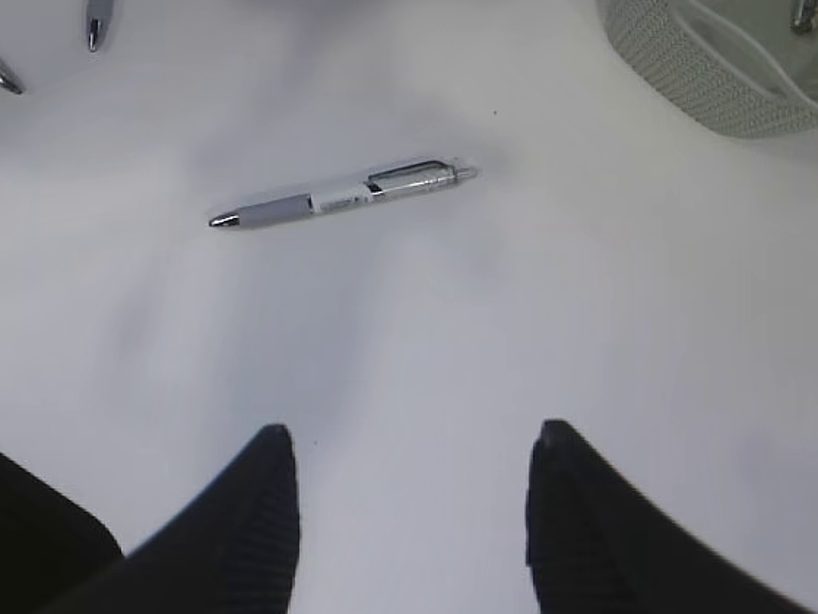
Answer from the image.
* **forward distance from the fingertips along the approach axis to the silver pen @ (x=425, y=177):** 29.0 centimeters
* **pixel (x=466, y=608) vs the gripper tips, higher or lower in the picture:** lower
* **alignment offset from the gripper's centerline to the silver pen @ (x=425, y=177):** 1.4 centimeters to the right, then 3.4 centimeters down
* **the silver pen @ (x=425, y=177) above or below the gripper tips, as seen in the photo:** above
